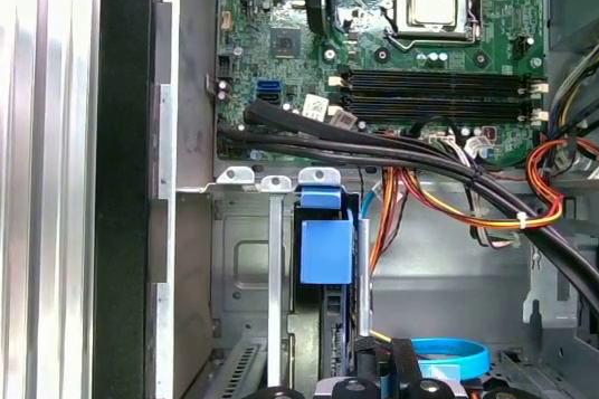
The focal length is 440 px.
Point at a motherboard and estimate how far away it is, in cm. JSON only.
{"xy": [371, 19], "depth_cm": 33.0}
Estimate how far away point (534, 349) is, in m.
0.348
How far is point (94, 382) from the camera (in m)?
0.160
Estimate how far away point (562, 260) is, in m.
0.245
